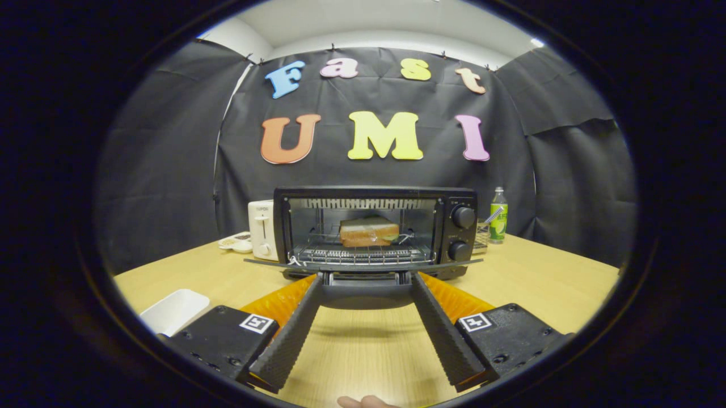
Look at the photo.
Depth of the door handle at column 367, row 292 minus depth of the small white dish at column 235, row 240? -340 mm
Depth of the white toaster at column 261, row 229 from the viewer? 382 mm
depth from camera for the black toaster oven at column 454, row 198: 272 mm
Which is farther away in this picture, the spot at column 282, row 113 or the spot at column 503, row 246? the spot at column 282, row 113
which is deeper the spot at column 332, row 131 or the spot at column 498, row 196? the spot at column 332, row 131
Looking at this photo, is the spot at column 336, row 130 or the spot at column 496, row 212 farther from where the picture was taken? the spot at column 336, row 130
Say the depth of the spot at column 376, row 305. 148 mm
